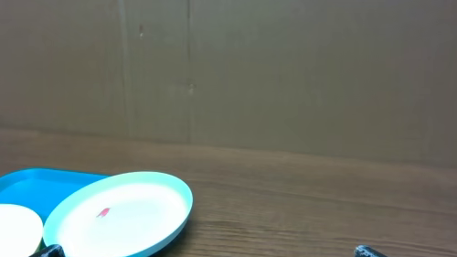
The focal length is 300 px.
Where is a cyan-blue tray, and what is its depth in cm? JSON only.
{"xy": [34, 188], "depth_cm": 48.0}
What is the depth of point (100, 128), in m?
0.697
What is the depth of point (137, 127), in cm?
67.3
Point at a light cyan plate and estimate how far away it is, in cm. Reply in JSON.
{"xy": [120, 219], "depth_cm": 39.8}
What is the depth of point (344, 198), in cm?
46.6
